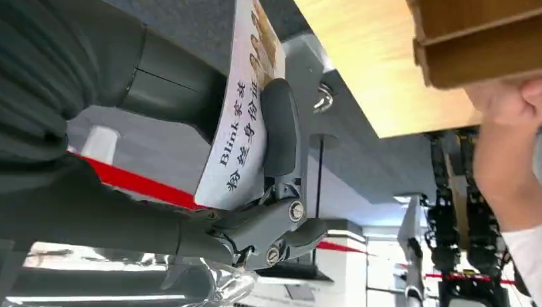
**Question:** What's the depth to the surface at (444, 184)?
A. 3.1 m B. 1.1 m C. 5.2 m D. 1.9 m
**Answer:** D

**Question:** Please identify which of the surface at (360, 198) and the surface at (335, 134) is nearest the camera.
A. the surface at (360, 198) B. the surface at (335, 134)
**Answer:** B

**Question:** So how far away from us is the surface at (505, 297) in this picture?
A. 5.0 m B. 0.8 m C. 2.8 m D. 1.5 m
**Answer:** D

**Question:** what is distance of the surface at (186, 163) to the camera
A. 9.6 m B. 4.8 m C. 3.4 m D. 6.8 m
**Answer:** C

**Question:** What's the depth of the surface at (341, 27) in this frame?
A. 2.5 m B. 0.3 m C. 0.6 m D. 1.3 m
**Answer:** B

